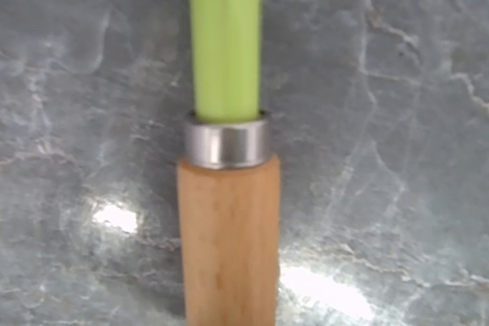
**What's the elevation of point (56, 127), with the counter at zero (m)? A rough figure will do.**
0.00 m

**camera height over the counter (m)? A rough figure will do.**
0.08 m

